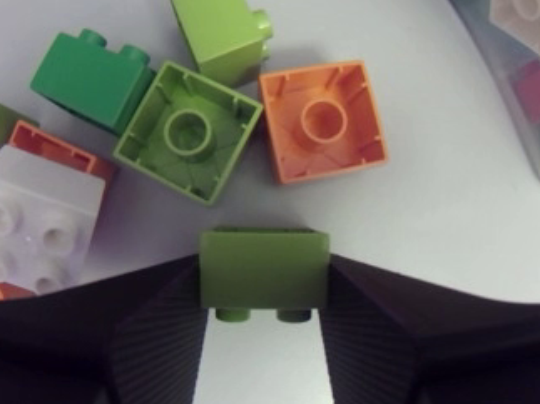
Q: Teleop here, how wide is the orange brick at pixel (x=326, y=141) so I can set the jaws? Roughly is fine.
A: 3cm
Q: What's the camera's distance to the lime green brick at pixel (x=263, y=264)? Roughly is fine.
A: 9cm
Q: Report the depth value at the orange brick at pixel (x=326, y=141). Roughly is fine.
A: 10cm
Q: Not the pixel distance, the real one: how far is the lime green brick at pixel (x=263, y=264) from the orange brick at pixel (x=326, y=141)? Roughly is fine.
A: 4cm
